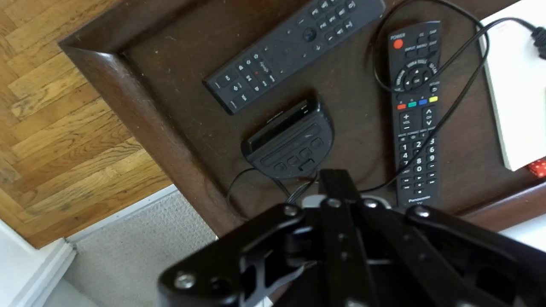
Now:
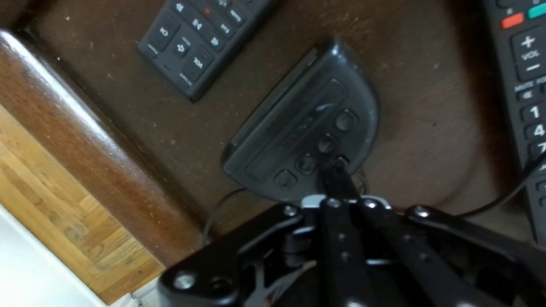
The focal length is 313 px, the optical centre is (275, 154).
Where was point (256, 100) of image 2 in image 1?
[268, 118]
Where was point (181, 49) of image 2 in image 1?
[236, 89]
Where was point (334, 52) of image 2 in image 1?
[318, 110]
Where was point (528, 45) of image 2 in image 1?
[406, 118]
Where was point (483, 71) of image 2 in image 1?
[387, 121]
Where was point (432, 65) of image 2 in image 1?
[364, 114]
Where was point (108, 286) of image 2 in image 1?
[39, 231]
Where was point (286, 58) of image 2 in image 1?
[290, 98]
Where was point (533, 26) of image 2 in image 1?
[409, 110]
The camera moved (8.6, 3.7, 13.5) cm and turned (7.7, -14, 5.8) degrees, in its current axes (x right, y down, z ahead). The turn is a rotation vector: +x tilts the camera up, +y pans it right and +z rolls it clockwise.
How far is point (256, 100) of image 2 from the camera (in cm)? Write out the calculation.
In image 1: (268, 118)
Lens distortion: small
With the camera's turn undone = (268, 118) rotated by (-7.7, 14, -5.8) degrees = (344, 157)
Shift in x = 344 - 256 = 88 px
Pixels from centre = 344 - 275 = 69 px
Depth = (focal length * move right - pixels from centre * move ahead) / shift = (313 * 8.6 - 69 * 13.5) / 88 = (2691.8 - 931.5) / 88 = 1760.3 / 88 = 20.0 cm
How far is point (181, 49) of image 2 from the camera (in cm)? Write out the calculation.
In image 1: (236, 89)
Lens distortion: small
With the camera's turn undone = (236, 89) rotated by (-7.7, 14, -5.8) degrees = (309, 132)
Shift in x = 309 - 181 = 128 px
Pixels from centre = 309 - 275 = 34 px
Depth = (focal length * move right - pixels from centre * move ahead) / shift = (313 * 8.6 - 34 * 13.5) / 128 = (2691.8 - 459) / 128 = 2232.8 / 128 = 17.4 cm
